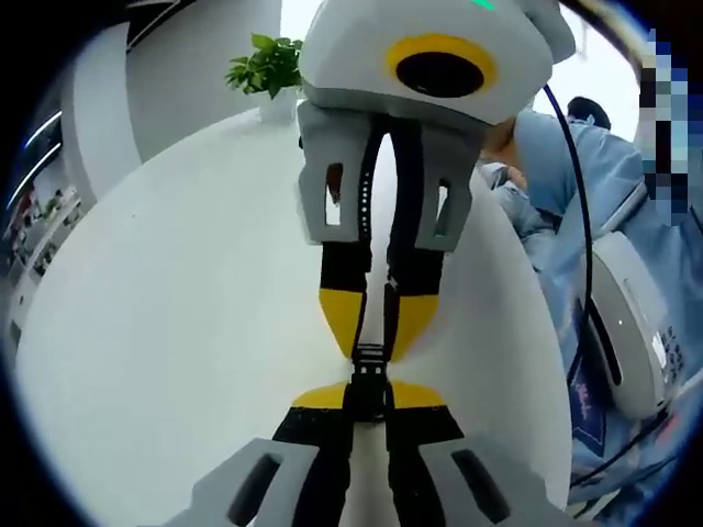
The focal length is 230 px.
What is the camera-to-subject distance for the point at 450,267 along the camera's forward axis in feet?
0.633

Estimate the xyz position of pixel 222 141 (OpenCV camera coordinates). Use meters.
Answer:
(-0.403, -0.386, 0.500)

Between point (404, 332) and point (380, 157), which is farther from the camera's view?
point (380, 157)

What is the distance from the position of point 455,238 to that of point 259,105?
830 millimetres

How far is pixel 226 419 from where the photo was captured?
4.05 inches

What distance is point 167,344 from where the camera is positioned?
12.9cm

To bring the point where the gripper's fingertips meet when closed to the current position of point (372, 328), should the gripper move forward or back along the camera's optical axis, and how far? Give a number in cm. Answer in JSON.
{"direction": "forward", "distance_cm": 2.8}

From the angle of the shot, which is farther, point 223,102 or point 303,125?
point 223,102

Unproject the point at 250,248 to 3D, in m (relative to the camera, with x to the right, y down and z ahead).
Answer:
(-0.104, -0.025, 0.199)

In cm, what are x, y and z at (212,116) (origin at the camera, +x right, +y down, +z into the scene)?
(-125.0, -132.0, 130.0)

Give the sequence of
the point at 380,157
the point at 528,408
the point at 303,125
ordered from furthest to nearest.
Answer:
the point at 380,157, the point at 528,408, the point at 303,125

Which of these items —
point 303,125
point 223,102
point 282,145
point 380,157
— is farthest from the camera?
point 223,102

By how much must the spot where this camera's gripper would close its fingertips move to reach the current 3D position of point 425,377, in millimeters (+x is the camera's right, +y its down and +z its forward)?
(42, 12, 6)

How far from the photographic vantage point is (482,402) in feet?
0.383

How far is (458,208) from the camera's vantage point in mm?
99

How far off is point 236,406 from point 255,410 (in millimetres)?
13

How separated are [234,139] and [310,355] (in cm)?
63.0

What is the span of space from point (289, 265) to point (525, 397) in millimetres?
210

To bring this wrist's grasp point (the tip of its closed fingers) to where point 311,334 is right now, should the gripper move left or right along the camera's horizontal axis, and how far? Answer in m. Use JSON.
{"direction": "left", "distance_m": 0.031}

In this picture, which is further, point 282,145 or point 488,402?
point 282,145

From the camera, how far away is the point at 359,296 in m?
0.109

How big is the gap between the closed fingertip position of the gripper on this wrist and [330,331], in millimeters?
35

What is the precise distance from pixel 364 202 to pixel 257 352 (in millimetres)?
114

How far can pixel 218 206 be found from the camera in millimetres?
251

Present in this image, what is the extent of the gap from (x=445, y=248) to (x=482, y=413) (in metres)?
0.105

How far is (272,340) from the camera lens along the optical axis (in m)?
0.142

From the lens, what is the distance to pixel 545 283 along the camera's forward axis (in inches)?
7.97
